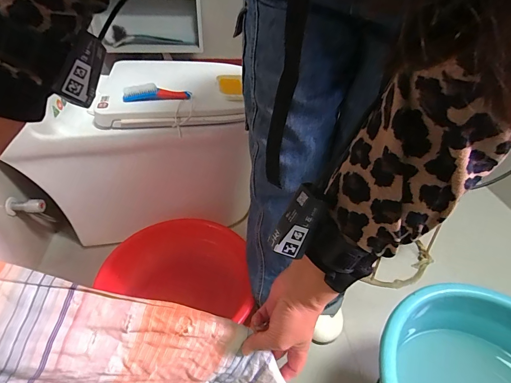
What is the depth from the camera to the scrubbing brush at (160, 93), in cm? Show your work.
Edge pixels: (122, 96), (190, 93)
True span across the view ≈ 15.8 cm
Apparent span = √((190 - 122)² + (96 - 93)²) = 68 px
Focal length ≈ 320 px
Distance = focal length · true span / apparent span = 320 · 15.8 / 68 = 74.4 cm
